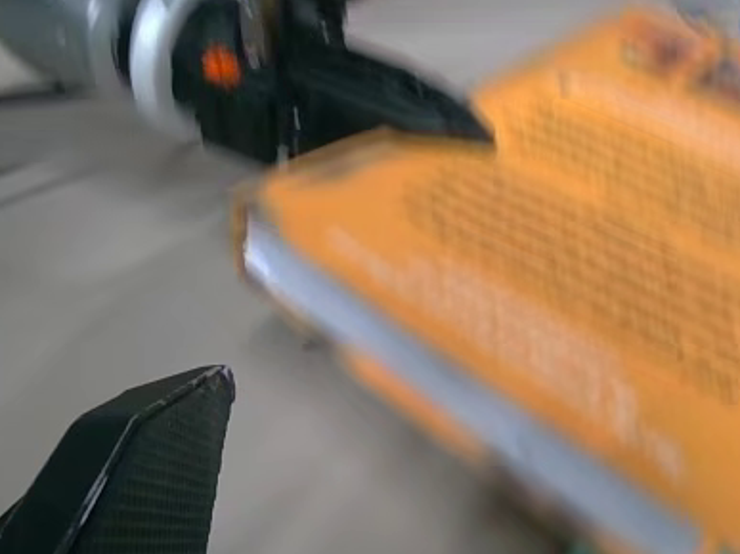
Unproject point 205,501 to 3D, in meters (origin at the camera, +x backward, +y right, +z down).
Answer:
(-0.093, -0.020, 0.028)

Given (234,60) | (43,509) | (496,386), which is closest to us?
(43,509)

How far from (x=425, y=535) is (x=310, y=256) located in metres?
0.10

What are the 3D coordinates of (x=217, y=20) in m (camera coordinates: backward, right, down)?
(-0.272, -0.053, -0.090)

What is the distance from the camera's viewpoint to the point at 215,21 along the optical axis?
0.27 m

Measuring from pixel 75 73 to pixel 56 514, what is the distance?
0.890 ft

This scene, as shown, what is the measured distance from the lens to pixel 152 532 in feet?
0.25

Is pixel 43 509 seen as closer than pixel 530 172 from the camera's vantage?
Yes

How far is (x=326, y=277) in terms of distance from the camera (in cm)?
22.4

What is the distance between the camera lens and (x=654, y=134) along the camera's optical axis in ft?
0.87

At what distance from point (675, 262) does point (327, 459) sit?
0.436 feet

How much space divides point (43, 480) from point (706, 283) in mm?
195

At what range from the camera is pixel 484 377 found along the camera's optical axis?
194 millimetres

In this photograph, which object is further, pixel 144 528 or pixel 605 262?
pixel 605 262

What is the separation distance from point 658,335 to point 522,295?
0.128 ft

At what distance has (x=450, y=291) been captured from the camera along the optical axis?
0.21 metres

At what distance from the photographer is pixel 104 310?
31.0 centimetres

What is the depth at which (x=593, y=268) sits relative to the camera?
0.22m

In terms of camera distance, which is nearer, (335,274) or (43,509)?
(43,509)

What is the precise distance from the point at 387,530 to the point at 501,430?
72 mm

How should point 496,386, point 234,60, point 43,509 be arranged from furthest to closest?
1. point 234,60
2. point 496,386
3. point 43,509

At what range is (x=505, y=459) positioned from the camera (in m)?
0.20

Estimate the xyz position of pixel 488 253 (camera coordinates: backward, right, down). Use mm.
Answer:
(-224, 35, -7)
